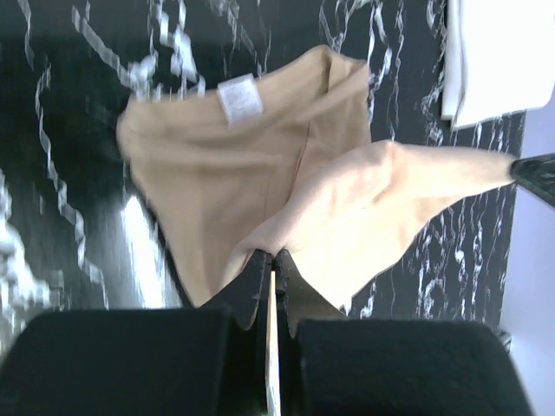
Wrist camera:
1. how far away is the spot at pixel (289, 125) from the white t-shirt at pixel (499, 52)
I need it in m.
0.332
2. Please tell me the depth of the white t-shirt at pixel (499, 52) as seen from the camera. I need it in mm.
426
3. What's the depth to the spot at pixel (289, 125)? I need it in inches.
11.3
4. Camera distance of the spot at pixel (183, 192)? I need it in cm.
25.0
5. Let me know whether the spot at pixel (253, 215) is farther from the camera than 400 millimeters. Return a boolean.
false
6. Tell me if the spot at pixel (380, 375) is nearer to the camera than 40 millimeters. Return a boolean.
true
